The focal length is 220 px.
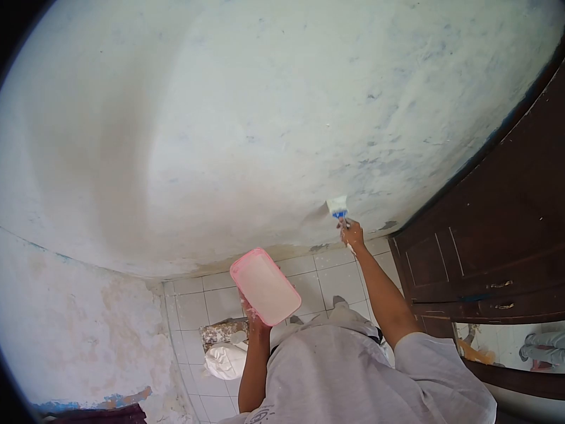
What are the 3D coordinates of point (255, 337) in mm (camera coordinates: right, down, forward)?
(-78, 321, 494)

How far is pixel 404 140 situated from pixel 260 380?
692 mm

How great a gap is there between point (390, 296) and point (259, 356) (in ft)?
1.156

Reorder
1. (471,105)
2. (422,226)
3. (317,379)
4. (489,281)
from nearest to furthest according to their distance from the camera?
(317,379) < (471,105) < (489,281) < (422,226)

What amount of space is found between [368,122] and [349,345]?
1.581 feet

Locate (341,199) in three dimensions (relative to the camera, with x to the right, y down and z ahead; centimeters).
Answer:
(19.7, -4.3, 71.6)

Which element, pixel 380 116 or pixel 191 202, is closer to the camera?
pixel 380 116

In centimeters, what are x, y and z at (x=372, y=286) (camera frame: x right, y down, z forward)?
(22.1, 18.7, 48.8)

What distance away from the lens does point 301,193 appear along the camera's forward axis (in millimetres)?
645

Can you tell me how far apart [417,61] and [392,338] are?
1.710 ft

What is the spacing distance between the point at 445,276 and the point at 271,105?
3.555ft

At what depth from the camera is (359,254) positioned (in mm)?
568

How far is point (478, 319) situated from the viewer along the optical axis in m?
0.571

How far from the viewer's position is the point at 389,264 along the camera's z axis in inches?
57.48

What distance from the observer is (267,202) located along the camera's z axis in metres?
0.666

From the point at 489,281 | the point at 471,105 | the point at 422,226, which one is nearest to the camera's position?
the point at 471,105

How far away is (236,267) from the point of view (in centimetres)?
55.0

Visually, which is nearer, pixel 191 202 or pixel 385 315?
pixel 385 315

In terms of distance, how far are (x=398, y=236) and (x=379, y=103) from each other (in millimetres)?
1252

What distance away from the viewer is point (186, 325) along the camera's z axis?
1.496 metres

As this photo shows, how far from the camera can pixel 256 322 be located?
0.508m

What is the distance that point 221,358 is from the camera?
2.883 ft
